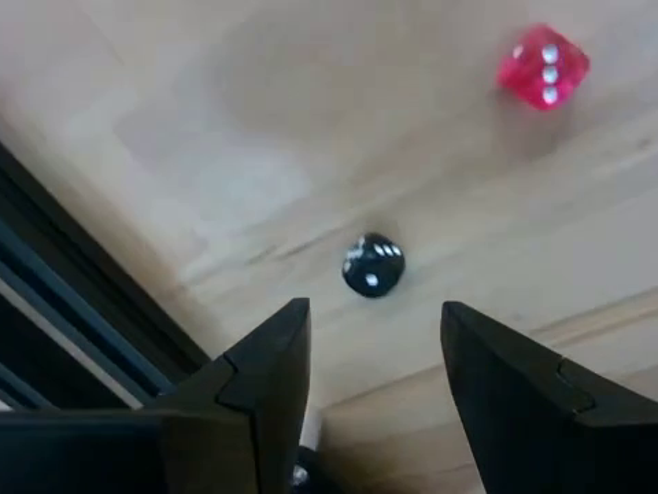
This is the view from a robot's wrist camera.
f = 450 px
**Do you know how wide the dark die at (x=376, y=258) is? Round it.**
Roughly 2 centimeters.

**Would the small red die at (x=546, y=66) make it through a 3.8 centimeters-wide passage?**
Yes.

